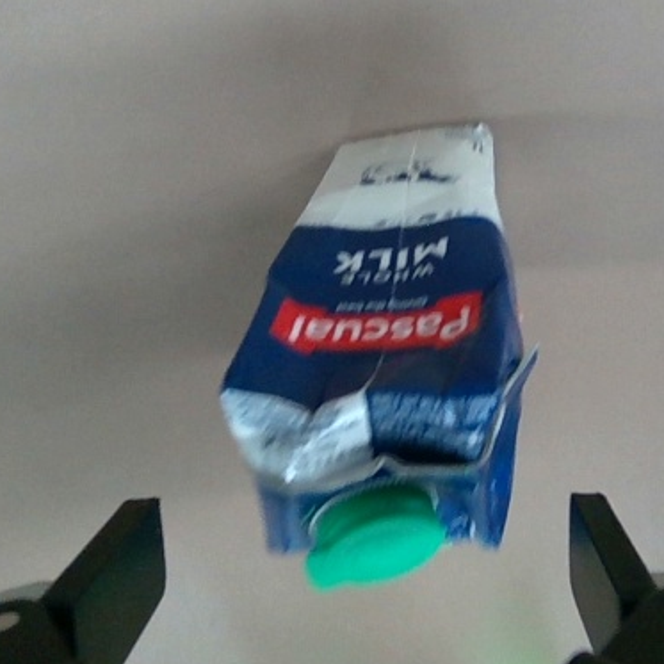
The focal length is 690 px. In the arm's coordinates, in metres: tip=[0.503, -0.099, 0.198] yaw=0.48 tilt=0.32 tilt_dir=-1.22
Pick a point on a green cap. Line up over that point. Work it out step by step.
Green cap: pixel (374, 536)
Going straight down, the gripper lands at: (366, 506)
Error right in the image ~ 0.001 m
Error up in the image ~ -0.006 m
Image right, in the arm's axes = (cos(yaw), sin(yaw)) = (cos(0.48), sin(0.48)) = (0.887, 0.462)
Image up, in the arm's axes = (-sin(yaw), cos(yaw)) = (-0.462, 0.887)
Move = error right * image right + error up * image up = 0.001 * (0.887, 0.462) + (-0.006) * (-0.462, 0.887) = (0.004, -0.005) m
Goal = tip + move = (0.503, -0.099) + (0.004, -0.005) = (0.507, -0.104) m
Length of the move = sqrt(0.004**2 + (-0.005)**2) = 0.006 m
Lined up to begin with (within 0.02 m)? 0.006 < 0.02, so yes
